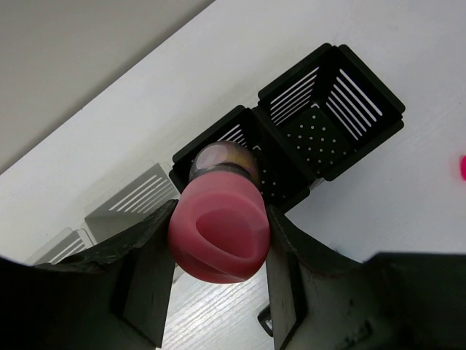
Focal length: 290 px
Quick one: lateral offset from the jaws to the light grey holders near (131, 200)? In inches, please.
3.4 in to the left.
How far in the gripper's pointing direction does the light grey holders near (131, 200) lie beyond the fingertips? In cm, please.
6.3 cm.
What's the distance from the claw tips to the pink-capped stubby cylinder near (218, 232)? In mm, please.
36 mm.
